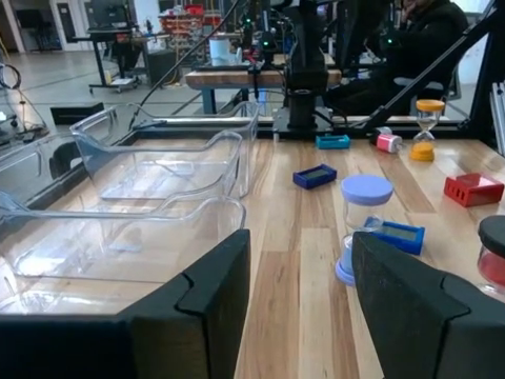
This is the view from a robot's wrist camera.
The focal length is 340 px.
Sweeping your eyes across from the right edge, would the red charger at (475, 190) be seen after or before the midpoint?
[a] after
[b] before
b
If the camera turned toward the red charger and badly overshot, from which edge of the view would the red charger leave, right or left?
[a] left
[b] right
a
